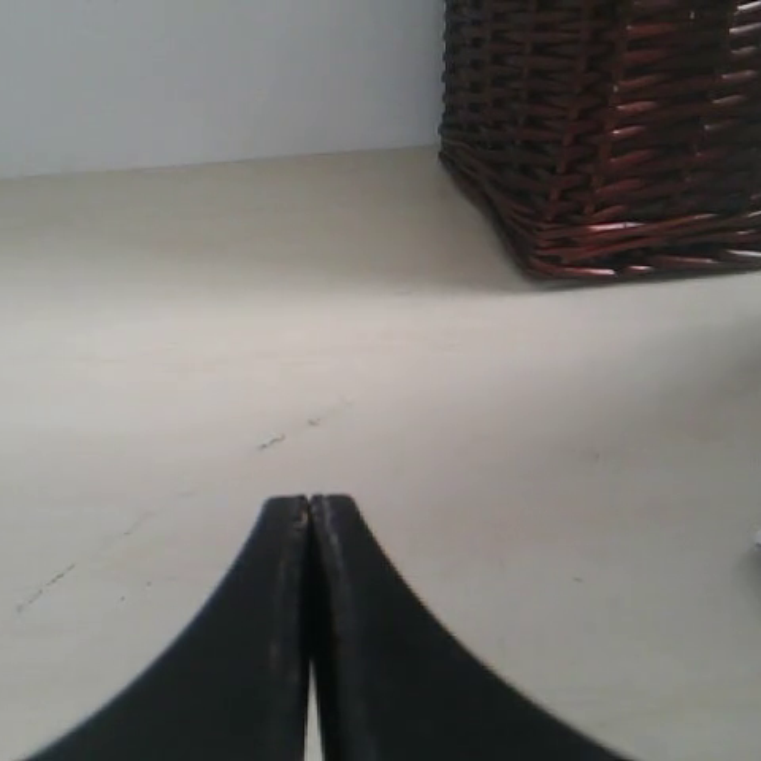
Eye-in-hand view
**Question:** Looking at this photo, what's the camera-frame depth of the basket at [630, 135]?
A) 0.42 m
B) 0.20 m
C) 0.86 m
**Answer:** A

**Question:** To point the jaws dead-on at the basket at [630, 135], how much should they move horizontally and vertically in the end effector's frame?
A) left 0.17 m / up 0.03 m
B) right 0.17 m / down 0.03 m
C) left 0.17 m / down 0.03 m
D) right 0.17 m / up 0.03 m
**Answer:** D

